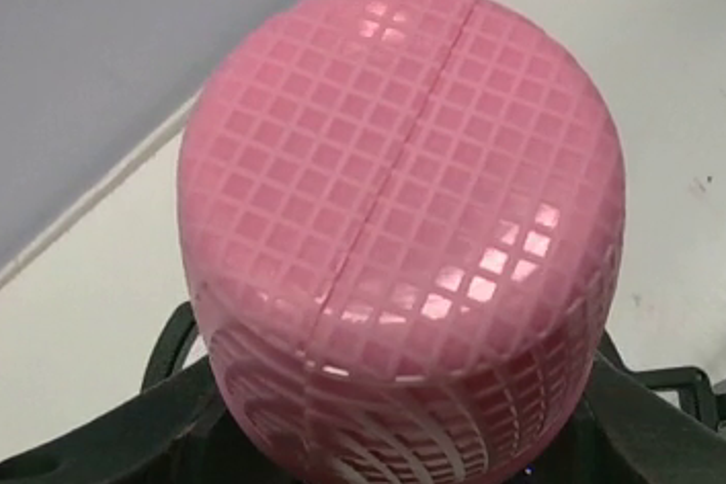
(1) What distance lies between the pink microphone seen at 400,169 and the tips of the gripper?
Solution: 7.6cm.
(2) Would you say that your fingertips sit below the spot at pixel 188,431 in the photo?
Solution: No.
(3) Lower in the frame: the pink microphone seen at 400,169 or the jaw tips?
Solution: The jaw tips.
